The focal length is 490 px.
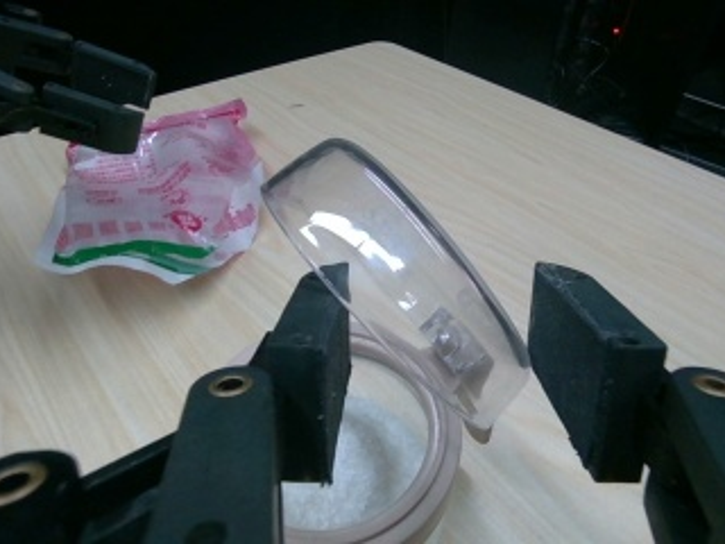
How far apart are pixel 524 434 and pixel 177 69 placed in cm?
117.6

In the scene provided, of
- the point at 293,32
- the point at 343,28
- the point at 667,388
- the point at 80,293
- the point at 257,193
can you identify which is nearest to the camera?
the point at 667,388

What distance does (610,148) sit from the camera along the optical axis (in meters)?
0.459

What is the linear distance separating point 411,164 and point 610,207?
0.171 meters

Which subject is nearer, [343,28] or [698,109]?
[343,28]

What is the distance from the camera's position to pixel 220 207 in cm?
34.5

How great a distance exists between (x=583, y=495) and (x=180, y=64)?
121.4cm

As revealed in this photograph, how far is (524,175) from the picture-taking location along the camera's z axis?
42.1cm

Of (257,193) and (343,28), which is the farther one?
(343,28)

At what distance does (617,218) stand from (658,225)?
3.1 cm

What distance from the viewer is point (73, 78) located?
282 mm

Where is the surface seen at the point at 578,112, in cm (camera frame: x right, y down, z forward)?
(82.2, -60.6, 180.5)

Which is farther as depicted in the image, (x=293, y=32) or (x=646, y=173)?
(x=293, y=32)

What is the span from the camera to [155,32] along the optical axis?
108.3cm

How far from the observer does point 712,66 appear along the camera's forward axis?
1765 mm

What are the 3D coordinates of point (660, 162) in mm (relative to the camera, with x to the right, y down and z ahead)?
(280, -103, 441)

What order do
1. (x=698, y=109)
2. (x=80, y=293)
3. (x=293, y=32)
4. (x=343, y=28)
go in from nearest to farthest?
(x=80, y=293) < (x=293, y=32) < (x=343, y=28) < (x=698, y=109)

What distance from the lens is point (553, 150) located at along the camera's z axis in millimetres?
455

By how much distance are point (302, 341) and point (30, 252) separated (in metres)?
0.352

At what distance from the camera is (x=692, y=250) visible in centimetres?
34.6

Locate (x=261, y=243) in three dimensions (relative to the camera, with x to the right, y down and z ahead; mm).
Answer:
(-70, -20, 354)

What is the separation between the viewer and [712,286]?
318 millimetres

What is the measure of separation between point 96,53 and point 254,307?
0.165 meters
